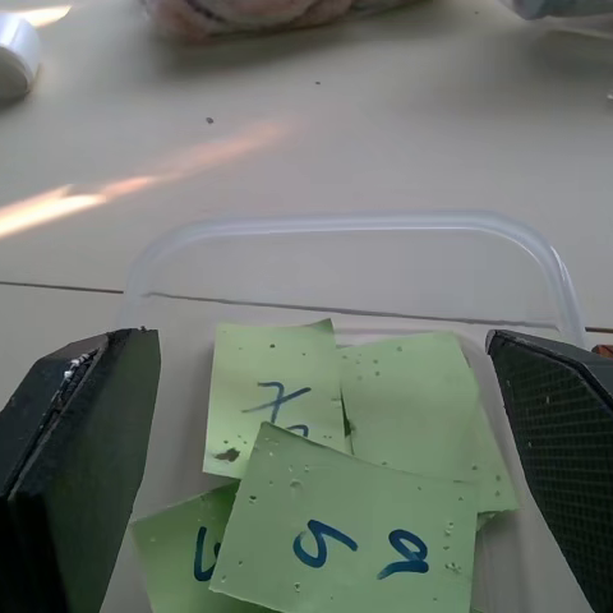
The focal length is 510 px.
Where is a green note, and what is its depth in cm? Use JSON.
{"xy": [359, 517], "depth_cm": 13.0}
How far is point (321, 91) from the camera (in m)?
0.30
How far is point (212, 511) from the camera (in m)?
0.14
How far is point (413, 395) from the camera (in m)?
0.17
